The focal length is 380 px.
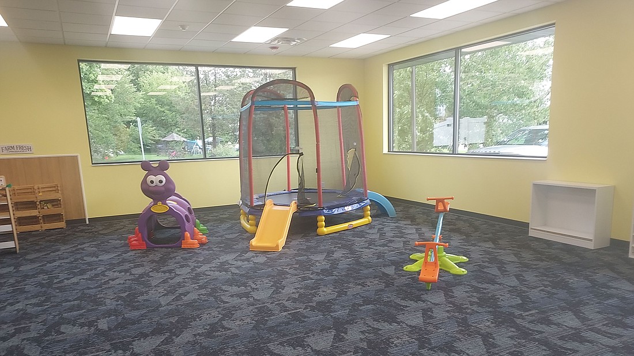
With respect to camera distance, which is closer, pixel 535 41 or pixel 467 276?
pixel 467 276

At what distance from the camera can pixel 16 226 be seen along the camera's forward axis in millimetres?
5766

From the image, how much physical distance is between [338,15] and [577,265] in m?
3.87

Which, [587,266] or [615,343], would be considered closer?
[615,343]

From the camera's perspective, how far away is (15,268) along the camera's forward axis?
424cm

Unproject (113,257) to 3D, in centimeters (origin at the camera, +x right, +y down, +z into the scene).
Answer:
(-241, 94, 456)

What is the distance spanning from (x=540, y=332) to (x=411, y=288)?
1021 mm

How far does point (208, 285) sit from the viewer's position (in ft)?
11.9

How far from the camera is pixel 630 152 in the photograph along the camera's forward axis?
13.6 feet

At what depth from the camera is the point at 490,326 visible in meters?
2.69

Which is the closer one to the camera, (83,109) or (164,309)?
(164,309)

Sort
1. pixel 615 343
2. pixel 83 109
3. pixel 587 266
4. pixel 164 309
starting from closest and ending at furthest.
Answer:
pixel 615 343
pixel 164 309
pixel 587 266
pixel 83 109

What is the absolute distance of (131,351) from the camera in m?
2.54

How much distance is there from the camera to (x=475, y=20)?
5.32m

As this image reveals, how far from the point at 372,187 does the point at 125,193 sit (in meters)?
4.75

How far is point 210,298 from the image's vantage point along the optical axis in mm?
3318

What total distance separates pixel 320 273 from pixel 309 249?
824mm

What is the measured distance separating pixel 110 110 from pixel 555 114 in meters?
6.67

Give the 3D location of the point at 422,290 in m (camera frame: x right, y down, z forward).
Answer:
(0.91, 0.97, 3.32)

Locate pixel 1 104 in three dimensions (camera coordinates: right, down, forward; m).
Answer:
(-4.79, -1.12, 5.84)

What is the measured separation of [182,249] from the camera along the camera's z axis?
4801mm

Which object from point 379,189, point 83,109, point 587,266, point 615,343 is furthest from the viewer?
point 379,189

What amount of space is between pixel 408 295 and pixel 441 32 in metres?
4.40
